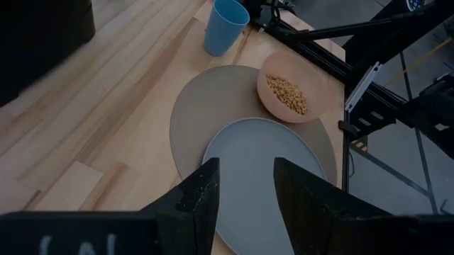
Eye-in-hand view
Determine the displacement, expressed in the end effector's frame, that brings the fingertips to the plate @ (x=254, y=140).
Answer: Right by 4.0 cm; down by 12.2 cm; forward by 32.9 cm
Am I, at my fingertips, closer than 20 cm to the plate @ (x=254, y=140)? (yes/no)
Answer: No
